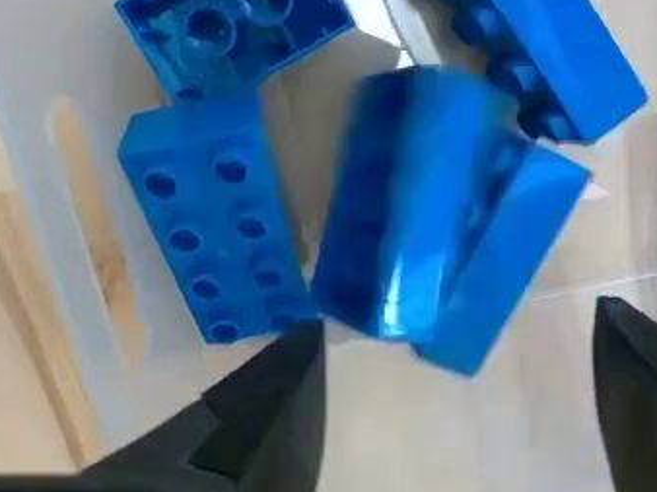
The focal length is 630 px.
Tip to tip, the studded blue block at <195, 150> measures about 0.059 m.
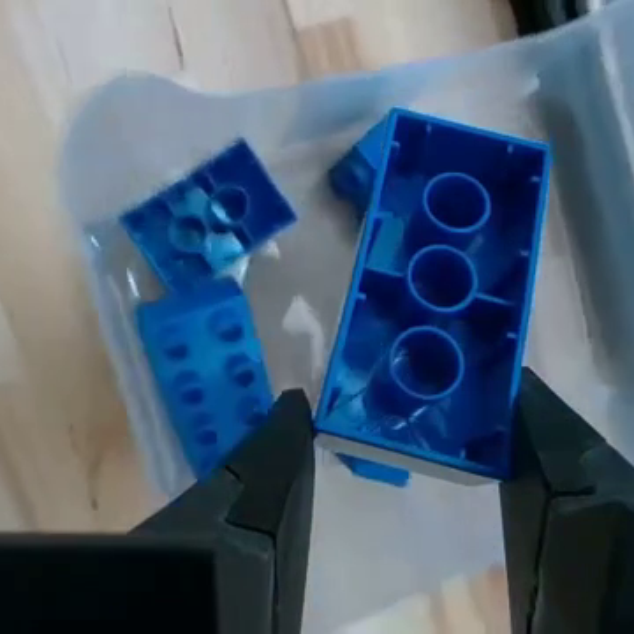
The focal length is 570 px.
Tip to tip, the blue block at <219, 212> measures about 0.047 m.
